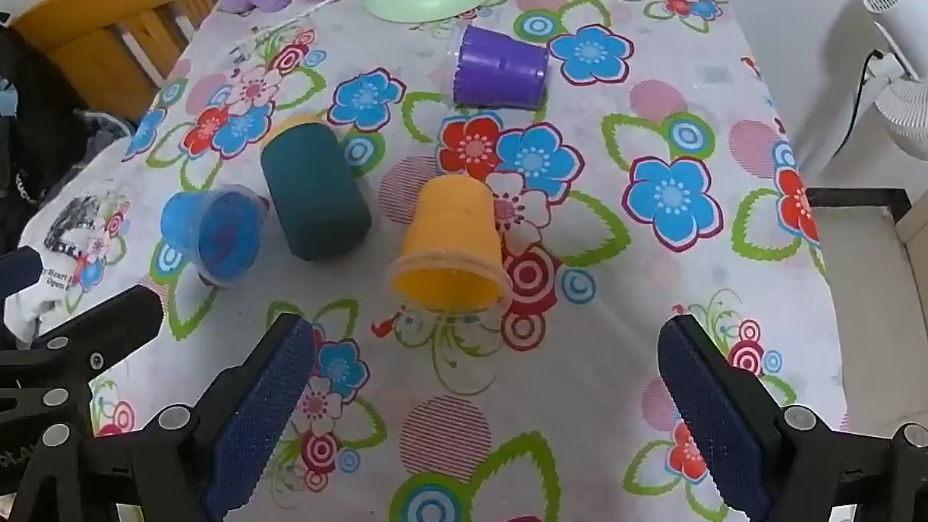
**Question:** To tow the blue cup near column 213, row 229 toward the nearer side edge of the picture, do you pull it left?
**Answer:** yes

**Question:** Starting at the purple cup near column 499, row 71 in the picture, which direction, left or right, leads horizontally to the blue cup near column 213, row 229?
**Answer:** left

